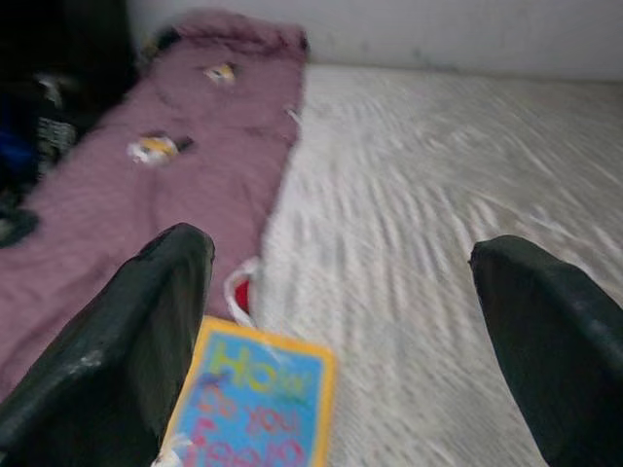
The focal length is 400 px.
The point at [66, 40] appears at a camera distance of 100.4 cm.
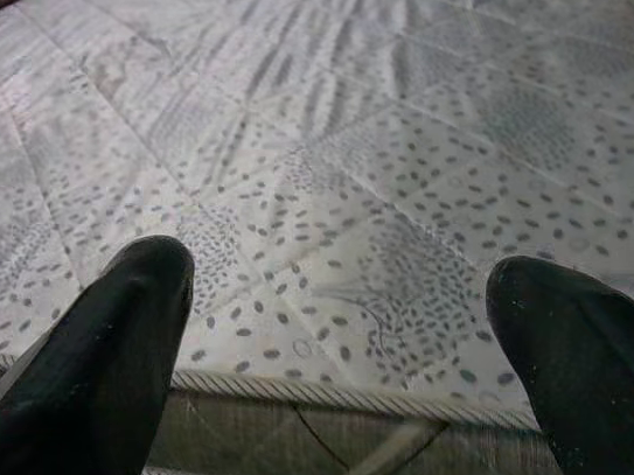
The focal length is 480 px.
The point at [367, 378] appears at a camera distance of 23.6 cm.
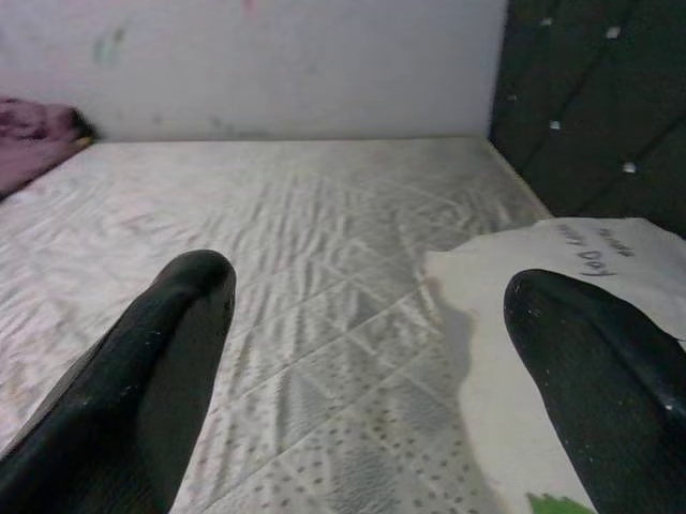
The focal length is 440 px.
The point at [262, 354] appears at a camera distance of 59.9 cm.
